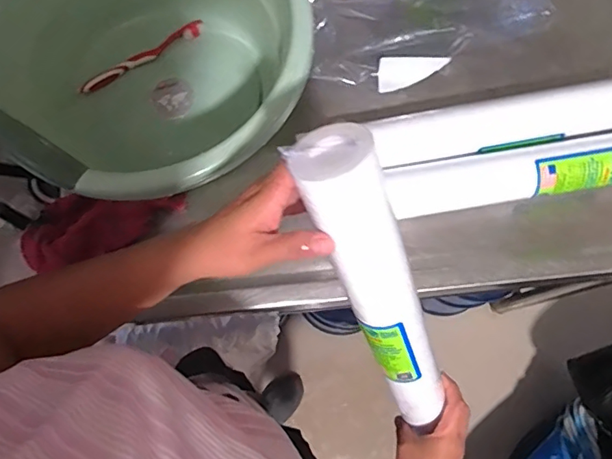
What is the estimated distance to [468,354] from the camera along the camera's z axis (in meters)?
1.393

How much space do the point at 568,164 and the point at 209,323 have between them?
0.623m

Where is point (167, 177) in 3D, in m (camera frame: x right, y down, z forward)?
(-0.132, -0.049, 0.481)

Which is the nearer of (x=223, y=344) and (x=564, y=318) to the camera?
(x=223, y=344)

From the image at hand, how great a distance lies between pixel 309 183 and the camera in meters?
0.324

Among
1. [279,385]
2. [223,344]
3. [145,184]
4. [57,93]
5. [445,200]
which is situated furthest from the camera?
[279,385]

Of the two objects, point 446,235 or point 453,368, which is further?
point 453,368

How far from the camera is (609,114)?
61.3 centimetres

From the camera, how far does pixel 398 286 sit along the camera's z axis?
1.375 feet

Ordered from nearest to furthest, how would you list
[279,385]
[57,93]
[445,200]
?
[445,200] → [57,93] → [279,385]

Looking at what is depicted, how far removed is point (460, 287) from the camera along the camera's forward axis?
599mm

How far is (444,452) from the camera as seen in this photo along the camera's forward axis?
0.558 metres

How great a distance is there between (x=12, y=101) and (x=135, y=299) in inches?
16.24

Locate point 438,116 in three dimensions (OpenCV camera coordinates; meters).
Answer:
(0.161, -0.137, 0.613)

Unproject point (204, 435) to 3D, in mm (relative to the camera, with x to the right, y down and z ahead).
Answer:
(-68, 139, 341)

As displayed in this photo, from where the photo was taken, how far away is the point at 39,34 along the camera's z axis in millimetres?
616

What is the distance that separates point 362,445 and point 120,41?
3.726 feet

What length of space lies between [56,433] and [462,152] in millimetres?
507

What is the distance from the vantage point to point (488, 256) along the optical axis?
0.620m

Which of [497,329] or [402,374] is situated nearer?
[402,374]

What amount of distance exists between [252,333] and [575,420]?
75.5 centimetres

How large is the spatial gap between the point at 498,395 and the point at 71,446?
1.346 m

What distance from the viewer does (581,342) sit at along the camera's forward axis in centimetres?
140.0
